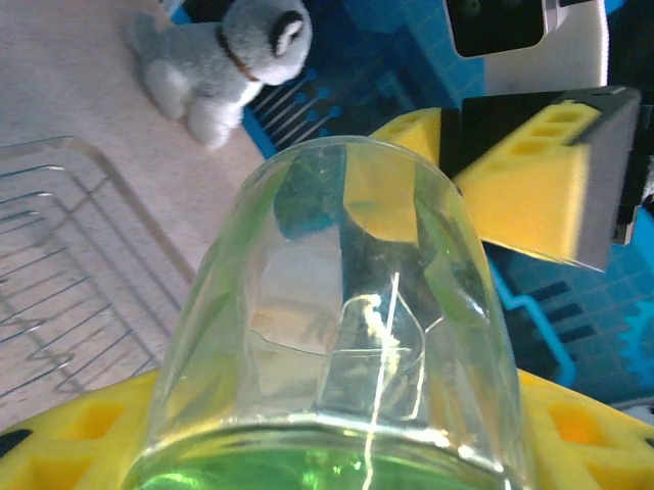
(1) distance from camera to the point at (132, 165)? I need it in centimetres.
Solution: 46.2 cm
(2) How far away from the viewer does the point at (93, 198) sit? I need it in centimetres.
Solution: 40.5 cm
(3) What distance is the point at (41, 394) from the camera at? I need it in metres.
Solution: 0.300 m
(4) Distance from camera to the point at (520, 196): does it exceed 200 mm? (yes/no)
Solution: no
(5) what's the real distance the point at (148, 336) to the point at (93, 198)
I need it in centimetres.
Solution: 15.3 cm
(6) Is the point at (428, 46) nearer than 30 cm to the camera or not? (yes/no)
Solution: no
